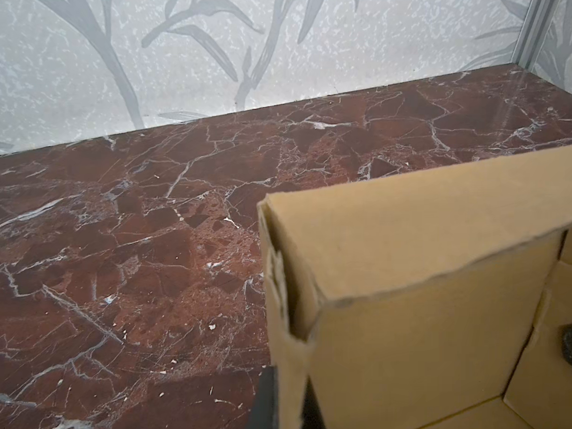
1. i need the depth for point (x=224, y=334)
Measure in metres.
~0.302 metres.
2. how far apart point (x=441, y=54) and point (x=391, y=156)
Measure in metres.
~0.335 metres.
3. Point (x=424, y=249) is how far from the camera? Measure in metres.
~0.076 metres.
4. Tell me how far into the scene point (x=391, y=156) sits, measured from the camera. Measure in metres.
~0.466 metres.
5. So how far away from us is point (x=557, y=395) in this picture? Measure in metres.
~0.165 metres.
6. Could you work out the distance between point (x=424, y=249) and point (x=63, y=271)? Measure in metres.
~0.426 metres.
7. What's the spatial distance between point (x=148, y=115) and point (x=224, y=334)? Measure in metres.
~0.484 metres.
